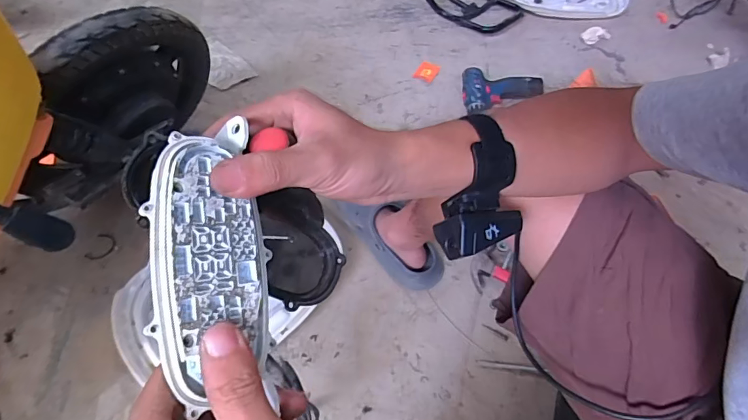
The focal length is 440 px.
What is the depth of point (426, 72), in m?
1.125
